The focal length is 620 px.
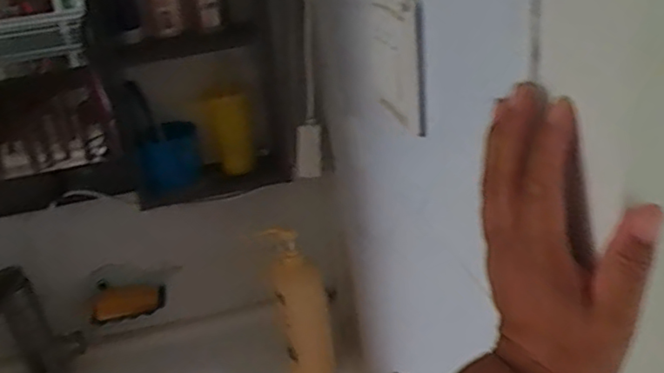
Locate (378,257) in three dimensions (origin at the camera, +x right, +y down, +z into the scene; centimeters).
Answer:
(7.6, 11.8, 103.4)

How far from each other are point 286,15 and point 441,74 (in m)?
0.27

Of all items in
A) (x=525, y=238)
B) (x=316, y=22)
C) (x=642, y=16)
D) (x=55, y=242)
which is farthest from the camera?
(x=55, y=242)

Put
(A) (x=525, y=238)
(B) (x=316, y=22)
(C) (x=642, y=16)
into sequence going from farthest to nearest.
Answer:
(B) (x=316, y=22)
(A) (x=525, y=238)
(C) (x=642, y=16)

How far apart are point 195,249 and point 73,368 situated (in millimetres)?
279

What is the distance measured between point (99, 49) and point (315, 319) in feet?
1.74

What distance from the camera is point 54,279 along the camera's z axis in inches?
40.45

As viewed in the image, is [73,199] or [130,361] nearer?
[73,199]

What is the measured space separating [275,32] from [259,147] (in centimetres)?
18.6

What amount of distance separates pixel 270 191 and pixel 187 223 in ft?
0.49

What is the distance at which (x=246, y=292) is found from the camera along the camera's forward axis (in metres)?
1.14

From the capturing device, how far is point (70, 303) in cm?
104.6

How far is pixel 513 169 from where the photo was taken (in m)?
0.33

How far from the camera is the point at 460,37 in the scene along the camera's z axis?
38.57 inches

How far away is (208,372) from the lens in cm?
109.8

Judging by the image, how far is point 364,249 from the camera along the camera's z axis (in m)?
1.04

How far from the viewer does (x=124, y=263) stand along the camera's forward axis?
3.449 ft

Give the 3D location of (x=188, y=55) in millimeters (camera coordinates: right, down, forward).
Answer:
(-213, -195, 911)

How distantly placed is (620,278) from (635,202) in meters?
0.04

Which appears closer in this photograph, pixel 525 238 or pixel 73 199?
pixel 525 238

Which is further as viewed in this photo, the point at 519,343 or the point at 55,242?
the point at 55,242

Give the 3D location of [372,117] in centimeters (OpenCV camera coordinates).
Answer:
(6.0, -10.3, 93.0)

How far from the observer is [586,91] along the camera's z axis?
311mm
